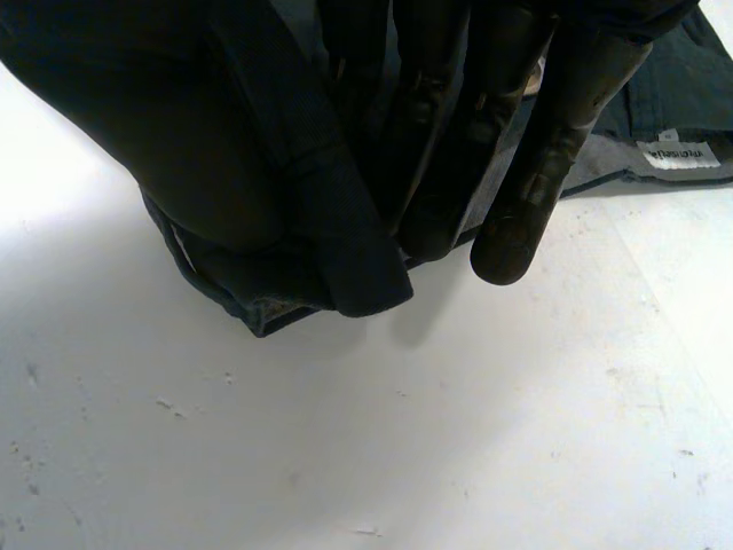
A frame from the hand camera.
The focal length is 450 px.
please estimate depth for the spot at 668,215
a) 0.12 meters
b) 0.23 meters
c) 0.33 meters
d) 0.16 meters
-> b) 0.23 meters
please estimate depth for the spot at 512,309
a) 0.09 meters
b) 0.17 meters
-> b) 0.17 meters
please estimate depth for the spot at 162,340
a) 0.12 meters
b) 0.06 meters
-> a) 0.12 meters
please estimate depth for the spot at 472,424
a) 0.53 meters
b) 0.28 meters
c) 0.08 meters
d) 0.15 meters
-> d) 0.15 meters
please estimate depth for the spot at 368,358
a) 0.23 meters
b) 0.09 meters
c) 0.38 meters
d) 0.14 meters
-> d) 0.14 meters
